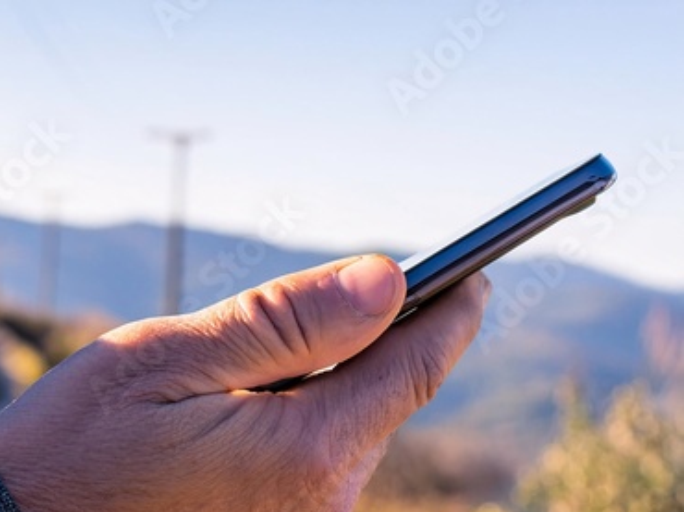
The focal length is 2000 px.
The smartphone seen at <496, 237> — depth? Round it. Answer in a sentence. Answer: From the lens, the smartphone seen at <496, 237> is about 56 cm away.
